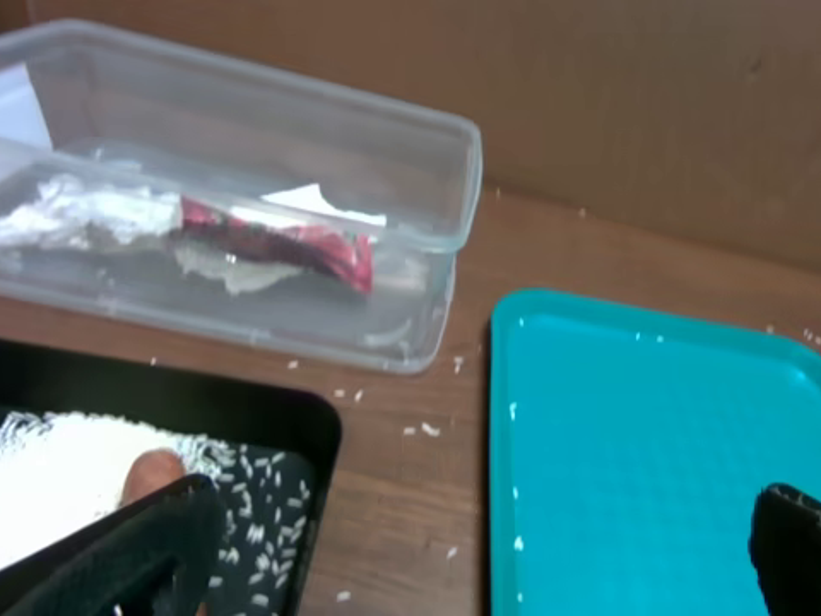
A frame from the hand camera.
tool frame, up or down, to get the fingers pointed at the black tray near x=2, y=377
down
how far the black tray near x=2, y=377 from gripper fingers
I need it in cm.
29.1 cm
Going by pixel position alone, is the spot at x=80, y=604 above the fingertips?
no
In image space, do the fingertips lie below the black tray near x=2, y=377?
yes
